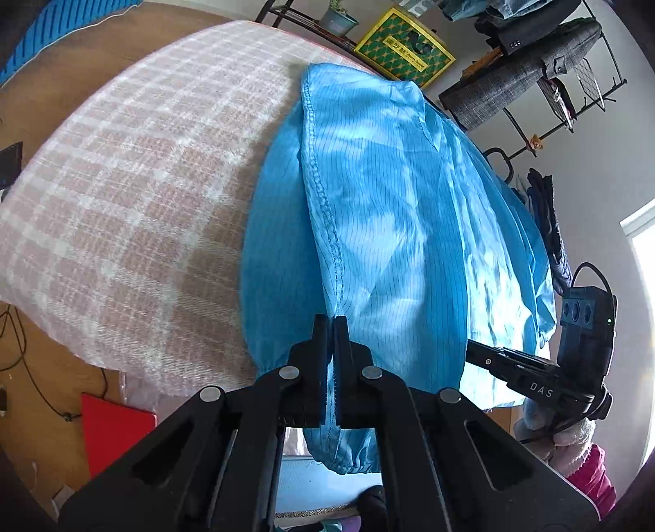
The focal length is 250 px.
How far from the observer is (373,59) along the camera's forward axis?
0.79 m

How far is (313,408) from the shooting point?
6.7 cm

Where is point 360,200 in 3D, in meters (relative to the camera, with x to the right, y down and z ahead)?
(0.029, -0.054, 0.225)

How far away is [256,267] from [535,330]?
1.702 ft

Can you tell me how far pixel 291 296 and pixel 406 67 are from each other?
1.10 meters

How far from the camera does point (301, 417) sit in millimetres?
65

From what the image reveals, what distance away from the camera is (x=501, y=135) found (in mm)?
1195

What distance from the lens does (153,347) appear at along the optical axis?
4.59 inches

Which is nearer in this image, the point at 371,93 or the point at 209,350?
the point at 209,350

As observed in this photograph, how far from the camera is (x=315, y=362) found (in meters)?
0.09

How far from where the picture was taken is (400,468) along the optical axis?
41mm

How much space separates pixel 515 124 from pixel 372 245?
1359 millimetres

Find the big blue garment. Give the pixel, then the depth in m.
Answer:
[389, 225], 0.224 m

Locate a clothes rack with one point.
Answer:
(582, 110)

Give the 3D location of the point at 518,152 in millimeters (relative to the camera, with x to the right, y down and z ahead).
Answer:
(1136, -644, 1096)

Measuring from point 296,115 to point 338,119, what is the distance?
5.7 cm

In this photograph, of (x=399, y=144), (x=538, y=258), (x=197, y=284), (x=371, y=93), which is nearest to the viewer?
(x=197, y=284)

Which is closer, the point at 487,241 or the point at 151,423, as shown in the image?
the point at 151,423

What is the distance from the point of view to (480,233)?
1.175ft
